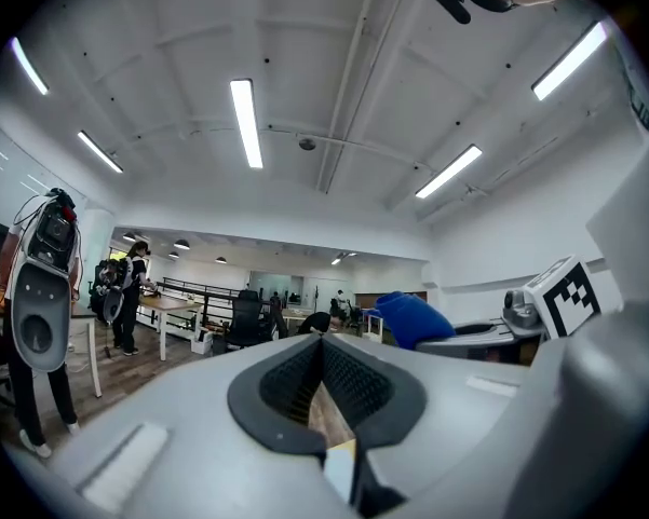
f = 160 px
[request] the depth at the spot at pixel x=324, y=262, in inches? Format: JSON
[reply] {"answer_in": 211.5}
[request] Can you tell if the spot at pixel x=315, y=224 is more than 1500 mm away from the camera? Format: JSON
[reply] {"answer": true}
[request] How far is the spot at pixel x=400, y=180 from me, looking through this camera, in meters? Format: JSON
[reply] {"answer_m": 3.052}
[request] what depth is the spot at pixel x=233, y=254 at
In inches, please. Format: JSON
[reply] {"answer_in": 188.2}
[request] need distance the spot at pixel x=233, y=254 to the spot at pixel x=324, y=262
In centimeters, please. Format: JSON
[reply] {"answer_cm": 295.6}
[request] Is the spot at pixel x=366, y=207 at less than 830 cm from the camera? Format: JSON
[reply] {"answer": true}
